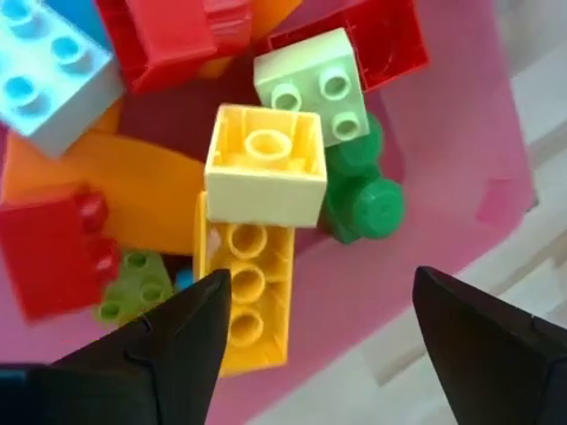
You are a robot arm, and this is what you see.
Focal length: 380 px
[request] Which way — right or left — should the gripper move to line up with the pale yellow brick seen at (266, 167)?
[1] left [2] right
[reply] 1
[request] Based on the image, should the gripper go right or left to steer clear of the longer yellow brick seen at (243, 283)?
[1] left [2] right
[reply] 2
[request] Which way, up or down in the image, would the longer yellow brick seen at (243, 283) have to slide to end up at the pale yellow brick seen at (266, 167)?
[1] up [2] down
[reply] 1
